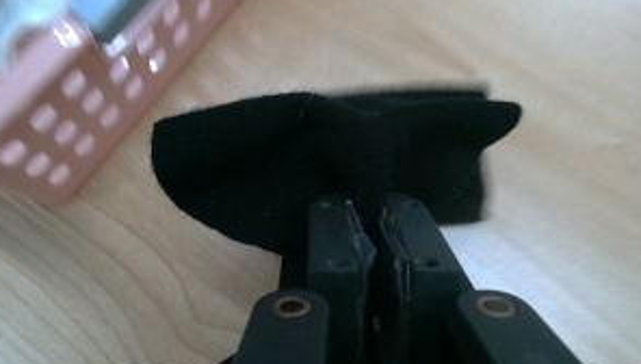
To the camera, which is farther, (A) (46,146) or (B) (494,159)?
(B) (494,159)

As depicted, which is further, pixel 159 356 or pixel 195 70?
pixel 195 70

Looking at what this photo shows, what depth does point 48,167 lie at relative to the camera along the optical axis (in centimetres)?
17.7

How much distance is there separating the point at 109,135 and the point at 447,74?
151 millimetres

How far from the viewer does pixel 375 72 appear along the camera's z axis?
0.220 meters

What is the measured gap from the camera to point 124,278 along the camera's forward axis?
19.9 cm

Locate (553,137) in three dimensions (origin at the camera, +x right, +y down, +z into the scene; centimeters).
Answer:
(10.5, -2.0, 21.2)

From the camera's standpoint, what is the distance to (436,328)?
0.252 ft

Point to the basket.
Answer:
(27, 128)

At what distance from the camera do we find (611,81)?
0.218 m

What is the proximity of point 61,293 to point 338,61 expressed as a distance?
159 millimetres

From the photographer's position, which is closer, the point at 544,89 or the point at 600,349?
the point at 600,349

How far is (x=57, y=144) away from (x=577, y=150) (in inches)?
8.46

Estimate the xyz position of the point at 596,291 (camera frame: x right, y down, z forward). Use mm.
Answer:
(118, 47, 197)

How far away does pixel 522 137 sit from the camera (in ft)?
0.697

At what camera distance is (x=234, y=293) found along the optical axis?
0.198 m

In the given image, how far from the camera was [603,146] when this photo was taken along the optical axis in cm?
21.1

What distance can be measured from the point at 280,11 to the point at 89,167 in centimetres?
11.2
